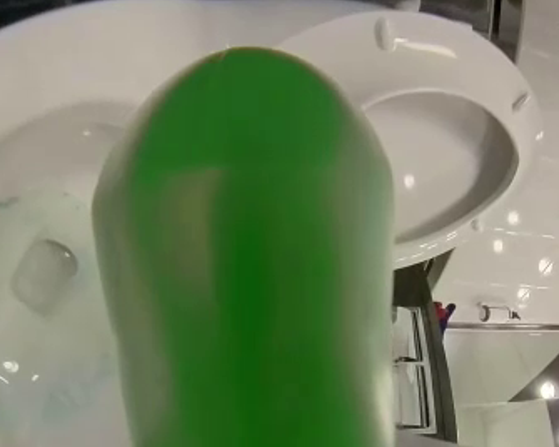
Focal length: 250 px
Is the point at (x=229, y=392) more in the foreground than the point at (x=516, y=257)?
yep
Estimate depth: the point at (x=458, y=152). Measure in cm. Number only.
33.1
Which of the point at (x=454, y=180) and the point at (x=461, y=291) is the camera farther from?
point at (x=461, y=291)
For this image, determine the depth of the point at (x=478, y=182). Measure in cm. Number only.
34.5
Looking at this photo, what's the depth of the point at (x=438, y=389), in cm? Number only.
39.4
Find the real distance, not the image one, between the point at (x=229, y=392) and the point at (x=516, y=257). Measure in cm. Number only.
97.2
